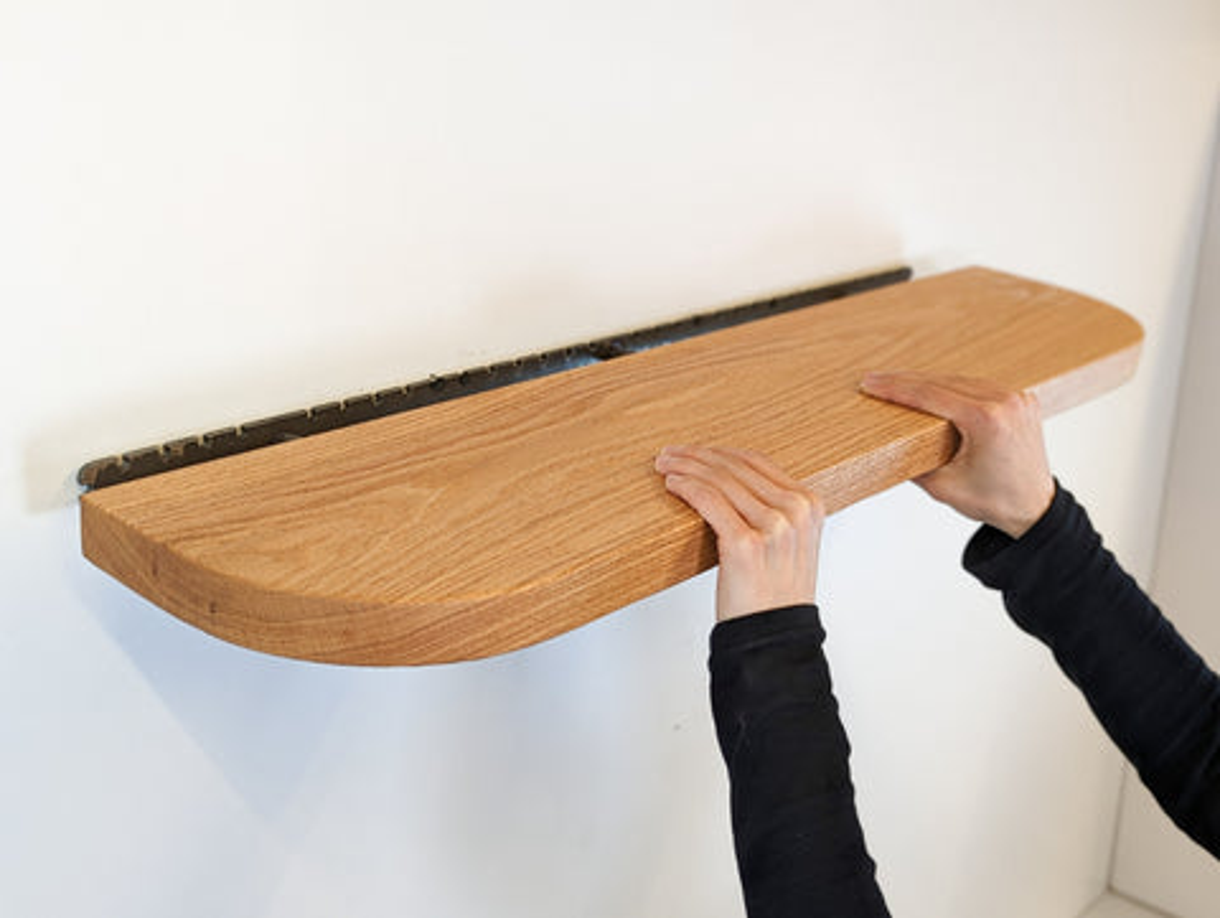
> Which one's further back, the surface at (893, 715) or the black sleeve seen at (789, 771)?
the surface at (893, 715)
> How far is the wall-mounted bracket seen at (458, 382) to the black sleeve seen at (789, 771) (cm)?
35 cm
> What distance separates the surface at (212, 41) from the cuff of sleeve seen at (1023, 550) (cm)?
72 cm
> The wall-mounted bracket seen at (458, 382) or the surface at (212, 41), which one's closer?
the surface at (212, 41)
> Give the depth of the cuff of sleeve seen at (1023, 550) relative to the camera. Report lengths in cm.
156 cm
